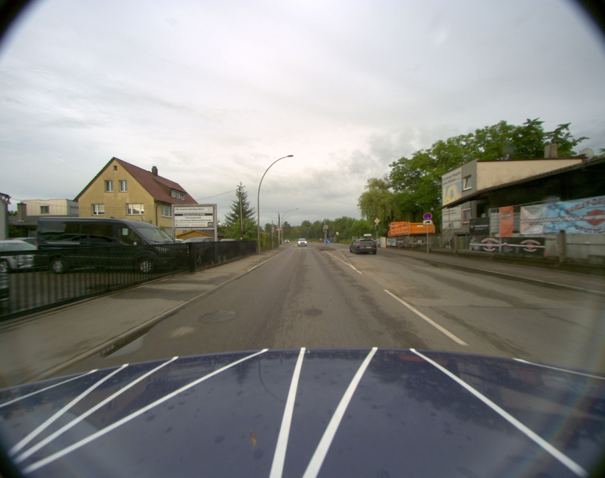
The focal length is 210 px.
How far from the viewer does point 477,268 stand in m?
10.3

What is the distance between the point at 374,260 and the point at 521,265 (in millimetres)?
7346

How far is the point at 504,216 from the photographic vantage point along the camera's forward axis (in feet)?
38.3

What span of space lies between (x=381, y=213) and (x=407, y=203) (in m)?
3.98

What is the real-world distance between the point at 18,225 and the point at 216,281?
32.4 m

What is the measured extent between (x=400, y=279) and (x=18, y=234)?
126ft

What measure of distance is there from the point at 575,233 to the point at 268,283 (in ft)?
40.8

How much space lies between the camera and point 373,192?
3388 centimetres

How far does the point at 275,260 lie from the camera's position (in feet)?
55.8

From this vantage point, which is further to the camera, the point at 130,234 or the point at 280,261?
the point at 280,261

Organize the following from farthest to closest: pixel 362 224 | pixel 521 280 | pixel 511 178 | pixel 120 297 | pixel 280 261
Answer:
pixel 362 224 > pixel 511 178 > pixel 280 261 > pixel 521 280 > pixel 120 297

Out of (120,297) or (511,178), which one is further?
(511,178)

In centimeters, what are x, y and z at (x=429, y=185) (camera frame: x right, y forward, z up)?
(1658, 2811, 743)

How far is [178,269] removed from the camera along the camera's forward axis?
8859 millimetres

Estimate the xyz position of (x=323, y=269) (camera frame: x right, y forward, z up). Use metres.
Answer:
(1.08, 11.55, -1.51)

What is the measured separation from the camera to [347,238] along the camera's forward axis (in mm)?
64199

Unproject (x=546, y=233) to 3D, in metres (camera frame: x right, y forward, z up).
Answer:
(11.00, 9.63, 0.34)

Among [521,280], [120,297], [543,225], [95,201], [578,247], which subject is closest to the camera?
[120,297]

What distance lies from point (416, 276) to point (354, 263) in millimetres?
4502

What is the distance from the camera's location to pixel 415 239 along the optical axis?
76.3 ft

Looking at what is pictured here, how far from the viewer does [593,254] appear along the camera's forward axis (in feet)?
26.3

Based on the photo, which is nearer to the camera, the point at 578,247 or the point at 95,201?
the point at 578,247

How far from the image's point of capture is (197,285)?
7874 millimetres
